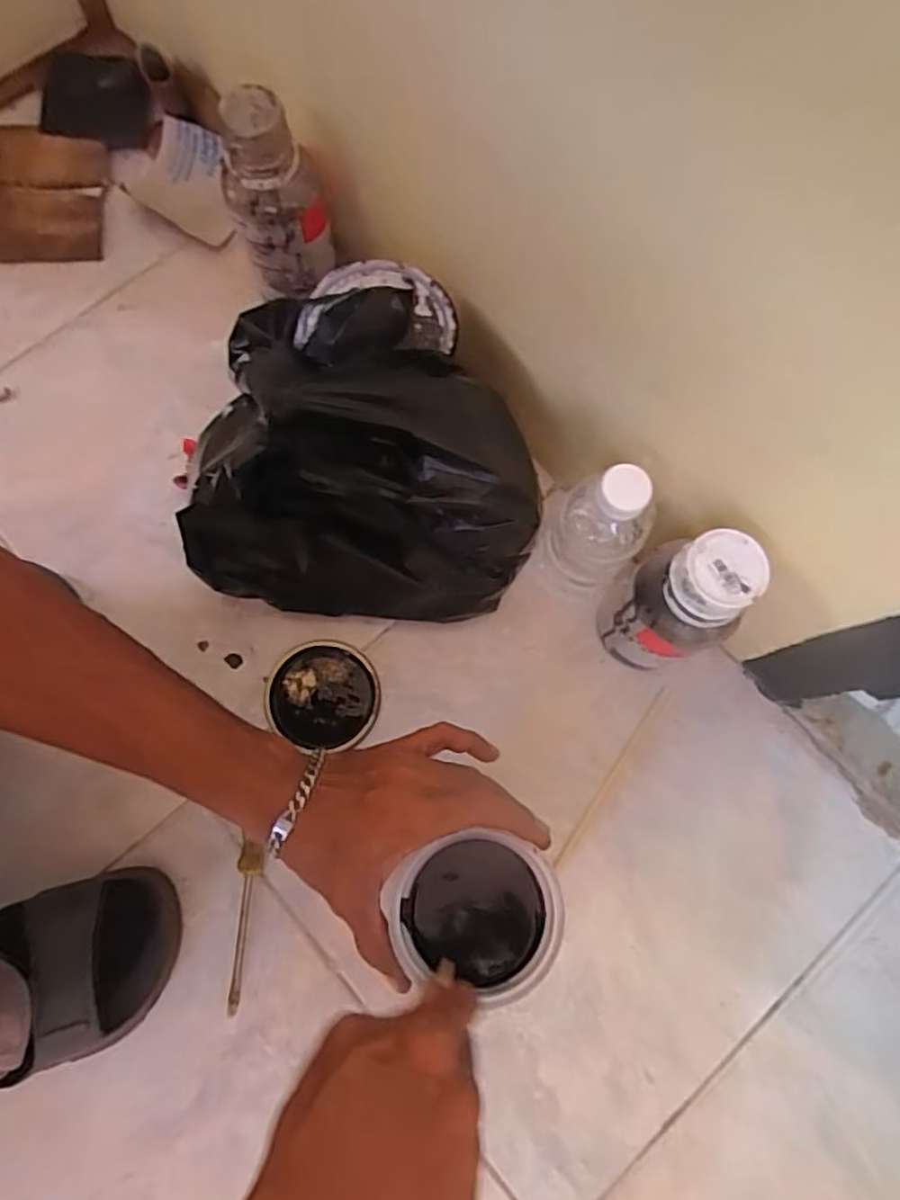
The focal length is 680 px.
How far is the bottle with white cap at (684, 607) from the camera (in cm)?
47.5
